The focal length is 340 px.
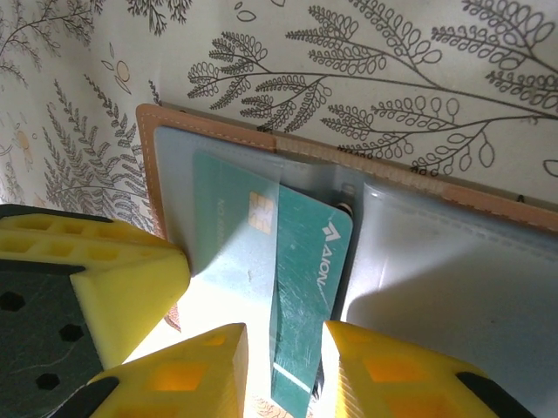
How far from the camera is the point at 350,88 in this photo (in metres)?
0.078

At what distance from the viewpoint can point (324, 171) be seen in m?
0.083

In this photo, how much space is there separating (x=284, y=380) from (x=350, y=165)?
0.267 feet

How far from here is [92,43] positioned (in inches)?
5.08

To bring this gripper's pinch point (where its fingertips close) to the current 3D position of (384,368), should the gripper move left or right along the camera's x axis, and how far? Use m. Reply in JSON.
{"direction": "right", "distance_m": 0.020}

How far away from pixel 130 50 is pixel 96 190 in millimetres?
81

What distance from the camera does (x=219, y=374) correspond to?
0.064m

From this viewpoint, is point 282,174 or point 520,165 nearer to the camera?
point 520,165

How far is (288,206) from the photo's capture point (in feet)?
0.291

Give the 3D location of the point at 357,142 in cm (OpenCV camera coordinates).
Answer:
(1.8, -1.6, 8.2)

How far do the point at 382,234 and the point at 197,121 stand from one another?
6.7cm

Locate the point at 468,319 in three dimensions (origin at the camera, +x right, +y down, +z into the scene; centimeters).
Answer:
(4.1, 2.4, 7.3)

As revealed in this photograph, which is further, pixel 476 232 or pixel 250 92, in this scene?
pixel 250 92

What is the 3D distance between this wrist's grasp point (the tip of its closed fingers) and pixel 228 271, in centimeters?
3.2

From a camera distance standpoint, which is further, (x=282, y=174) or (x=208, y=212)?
(x=208, y=212)

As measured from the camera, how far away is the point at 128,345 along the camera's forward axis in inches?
4.24

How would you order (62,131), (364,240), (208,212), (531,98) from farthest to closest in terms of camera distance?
(62,131)
(208,212)
(364,240)
(531,98)

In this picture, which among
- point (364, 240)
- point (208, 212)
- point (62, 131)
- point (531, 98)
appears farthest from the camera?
point (62, 131)

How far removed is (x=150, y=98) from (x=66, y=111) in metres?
0.068

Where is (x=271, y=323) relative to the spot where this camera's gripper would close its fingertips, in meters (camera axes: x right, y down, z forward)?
(-0.004, 0.002, 0.018)

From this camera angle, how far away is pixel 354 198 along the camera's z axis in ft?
0.267

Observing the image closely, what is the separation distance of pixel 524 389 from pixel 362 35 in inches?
3.27

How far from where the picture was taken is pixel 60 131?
171 mm

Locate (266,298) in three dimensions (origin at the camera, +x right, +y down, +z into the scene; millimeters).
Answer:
(-5, 28, 108)

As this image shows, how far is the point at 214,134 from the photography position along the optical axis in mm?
104

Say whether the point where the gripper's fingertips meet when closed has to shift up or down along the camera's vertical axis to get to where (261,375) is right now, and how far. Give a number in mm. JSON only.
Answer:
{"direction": "down", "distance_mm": 28}

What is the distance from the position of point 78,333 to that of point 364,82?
104 mm
